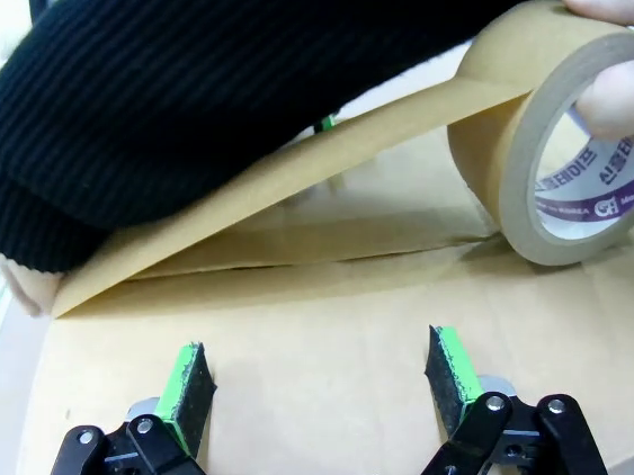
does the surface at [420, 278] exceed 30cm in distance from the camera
No.
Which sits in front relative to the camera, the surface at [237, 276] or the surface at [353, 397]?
The surface at [353, 397].
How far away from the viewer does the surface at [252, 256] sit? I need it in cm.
Roughly 19.1cm.
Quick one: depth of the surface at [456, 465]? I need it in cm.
Roughly 7.3cm.
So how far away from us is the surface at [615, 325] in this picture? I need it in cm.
Roughly 12.9cm.
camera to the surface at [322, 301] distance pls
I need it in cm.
Roughly 16.4cm.
